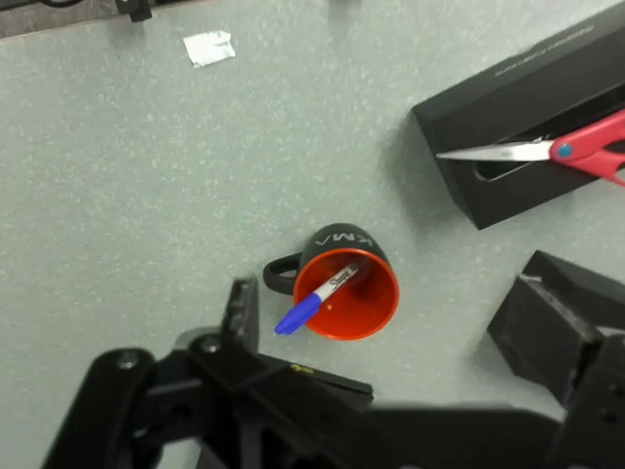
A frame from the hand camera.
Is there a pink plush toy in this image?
no
Point to a slim blue-capped white marker. Don't guess: give "NOT_FOUND" if it isn't shown.
(318, 298)
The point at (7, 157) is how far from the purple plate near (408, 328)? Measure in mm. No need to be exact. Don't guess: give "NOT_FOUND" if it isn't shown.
NOT_FOUND
